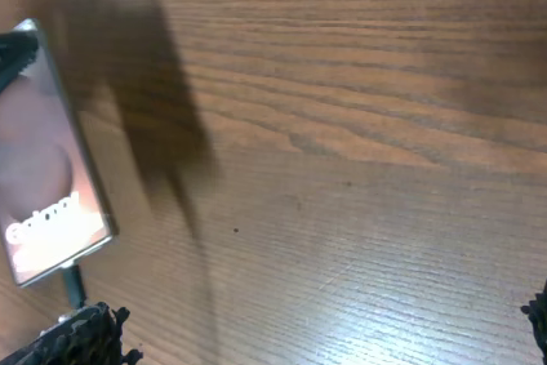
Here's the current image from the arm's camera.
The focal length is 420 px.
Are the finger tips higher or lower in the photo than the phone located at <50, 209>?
lower

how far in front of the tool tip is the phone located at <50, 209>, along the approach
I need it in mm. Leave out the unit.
154

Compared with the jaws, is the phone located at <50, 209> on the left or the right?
left

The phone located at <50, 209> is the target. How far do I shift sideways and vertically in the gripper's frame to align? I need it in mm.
left by 164 and down by 55

